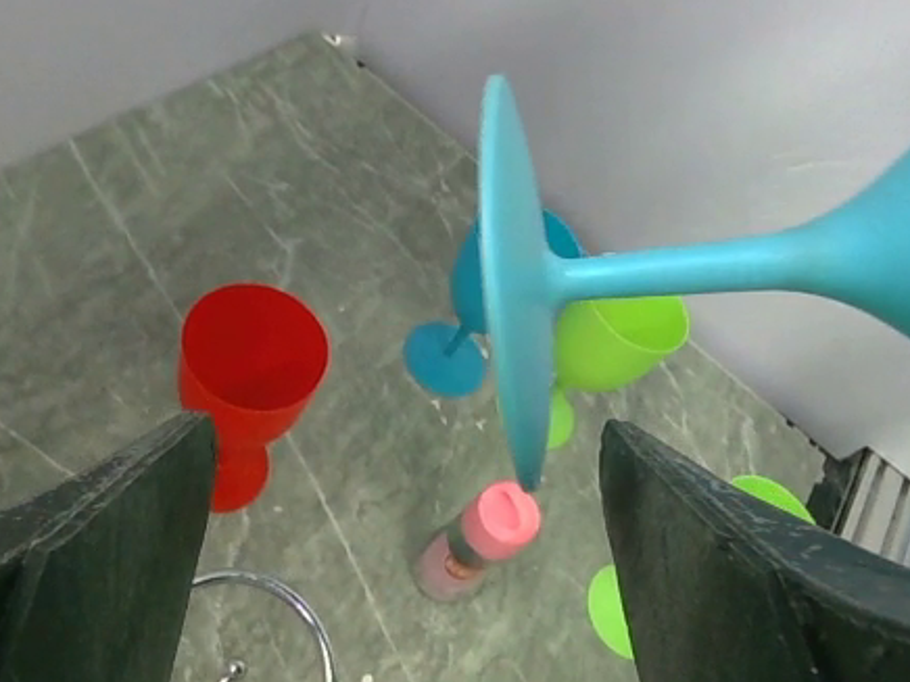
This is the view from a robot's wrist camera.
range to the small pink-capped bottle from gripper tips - 36.2 cm
